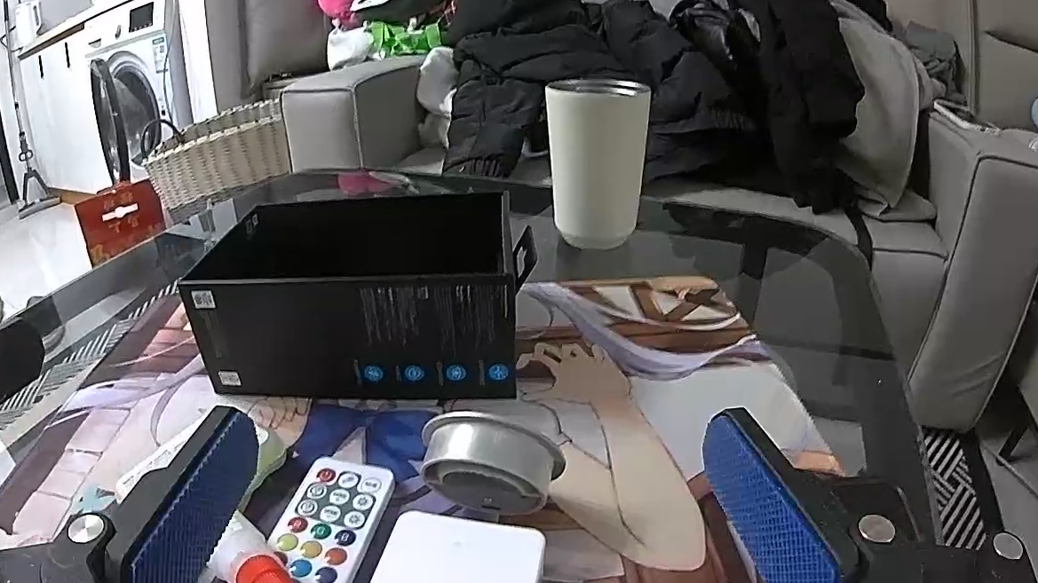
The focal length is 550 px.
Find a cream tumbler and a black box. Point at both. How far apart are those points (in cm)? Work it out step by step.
Cream tumbler: at (596, 117), depth ≈ 38.7 cm
Black box: at (378, 297), depth ≈ 25.4 cm
Offset in the image plane ≈ 18.2 cm
Depth offset = 38.7 − 25.4 = 13.3 cm
Distance = √(offset in the image plane² + depth offset²) = √(18.2² + 13.3²) = 22.5 cm
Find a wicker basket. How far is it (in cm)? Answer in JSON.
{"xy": [235, 149], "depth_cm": 111.5}
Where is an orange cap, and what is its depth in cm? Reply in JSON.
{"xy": [260, 578], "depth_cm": 15.1}
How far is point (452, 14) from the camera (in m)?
1.273
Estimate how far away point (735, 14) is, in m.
0.790
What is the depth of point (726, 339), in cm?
31.5
